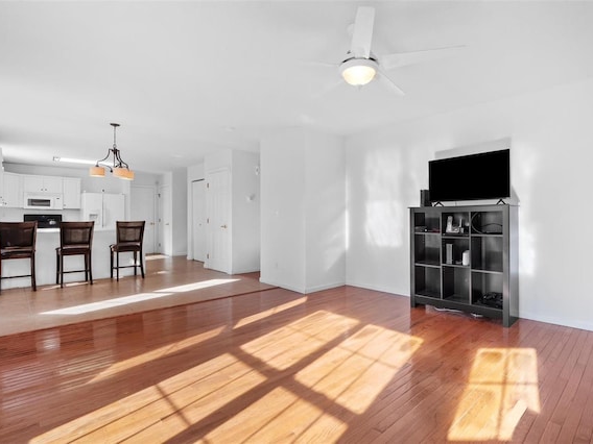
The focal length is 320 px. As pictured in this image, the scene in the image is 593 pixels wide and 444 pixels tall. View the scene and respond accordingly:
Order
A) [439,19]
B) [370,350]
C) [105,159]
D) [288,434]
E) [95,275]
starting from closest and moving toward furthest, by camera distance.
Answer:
1. [288,434]
2. [439,19]
3. [370,350]
4. [95,275]
5. [105,159]

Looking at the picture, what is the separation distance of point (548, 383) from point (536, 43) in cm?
268

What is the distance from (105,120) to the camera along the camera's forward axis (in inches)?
195

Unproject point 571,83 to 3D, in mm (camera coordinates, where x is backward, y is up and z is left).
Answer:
(-3330, 1481, -2949)

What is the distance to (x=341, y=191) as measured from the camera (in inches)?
224

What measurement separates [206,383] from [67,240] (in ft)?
15.0

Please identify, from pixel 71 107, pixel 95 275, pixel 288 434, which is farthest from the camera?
pixel 95 275

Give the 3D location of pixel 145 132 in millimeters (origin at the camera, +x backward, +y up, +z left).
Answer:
(-5698, 1537, 2584)

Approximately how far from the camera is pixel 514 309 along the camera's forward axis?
361 centimetres

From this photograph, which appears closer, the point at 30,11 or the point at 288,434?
the point at 288,434

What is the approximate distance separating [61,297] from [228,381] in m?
3.89

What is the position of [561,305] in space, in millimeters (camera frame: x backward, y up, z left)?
(-3409, -919, -2899)

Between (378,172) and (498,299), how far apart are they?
2.50 metres

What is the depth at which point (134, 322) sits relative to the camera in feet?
12.3

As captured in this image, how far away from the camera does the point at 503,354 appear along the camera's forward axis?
2.70 m

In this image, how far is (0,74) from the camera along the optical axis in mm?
3372

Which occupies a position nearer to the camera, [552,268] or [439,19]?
[439,19]

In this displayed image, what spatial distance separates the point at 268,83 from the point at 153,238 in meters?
8.63

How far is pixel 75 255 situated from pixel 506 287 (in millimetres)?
6753

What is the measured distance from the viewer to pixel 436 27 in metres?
2.40

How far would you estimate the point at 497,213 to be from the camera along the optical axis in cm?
379

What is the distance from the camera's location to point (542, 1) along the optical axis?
83.6 inches

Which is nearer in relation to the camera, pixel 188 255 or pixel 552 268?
pixel 552 268
